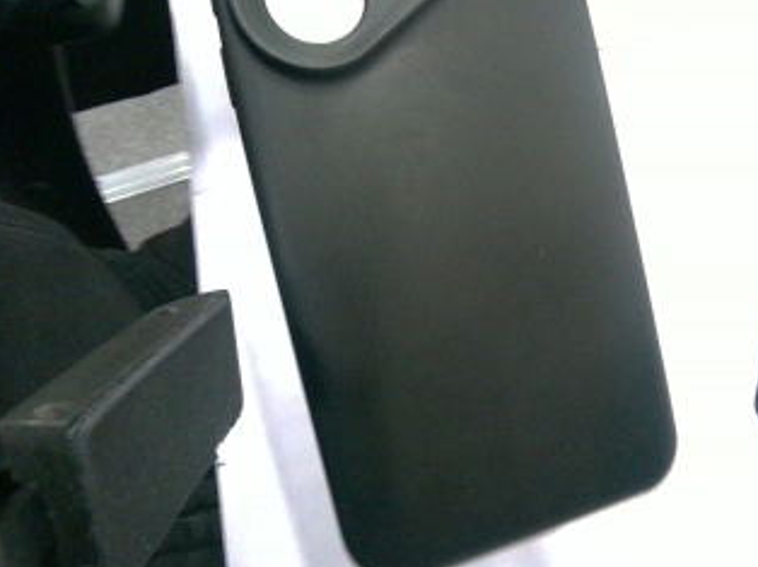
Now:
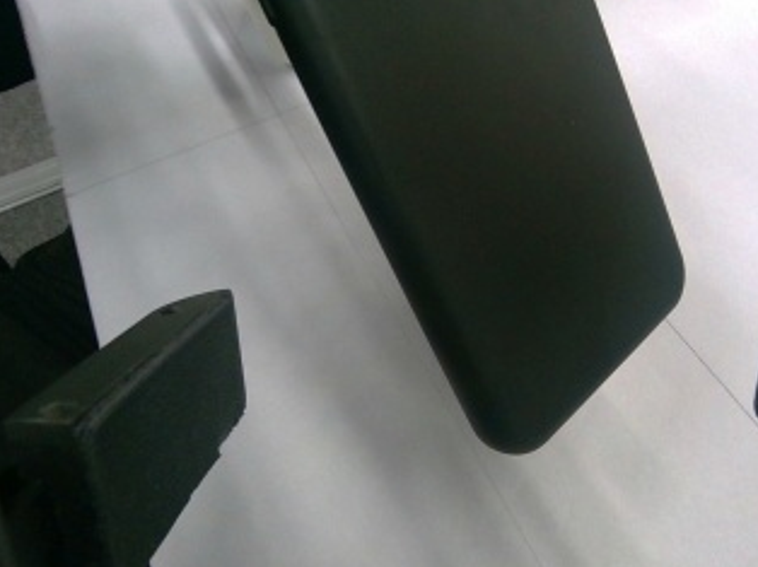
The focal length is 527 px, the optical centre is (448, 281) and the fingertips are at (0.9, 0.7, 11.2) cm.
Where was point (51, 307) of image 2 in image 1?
[163, 288]
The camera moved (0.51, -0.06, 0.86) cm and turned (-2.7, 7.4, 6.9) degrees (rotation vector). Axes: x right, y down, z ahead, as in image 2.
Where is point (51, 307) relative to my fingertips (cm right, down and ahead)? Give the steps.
Same point in image 1: (163, 288)
Lens distortion: small, but the shift is too small to rely on once the turn is undone
Depth by eye ≈ 26.7 cm
Right of the camera ≈ -20.3 cm
Down from the camera ≈ 1.3 cm
Offset = (right, down, depth) - fingertips = (-20.3, 1.3, 26.7) - (0.9, 0.7, 11.2) = (-21.2, 0.6, 15.5) cm
Between the fingers? no
